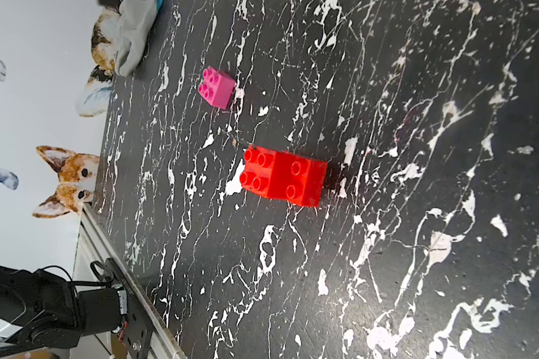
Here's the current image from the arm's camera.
Suppose a leash fixed at the camera lets a toy go as far as the red lego @ (282, 175) at most. Could the toy get to the pink brick @ (218, 85)?
no

Sliding a ruler held flat across the picture from its top edge downward, which of the red lego @ (282, 175) or the pink brick @ (218, 85) does the ruler reach first?
the pink brick

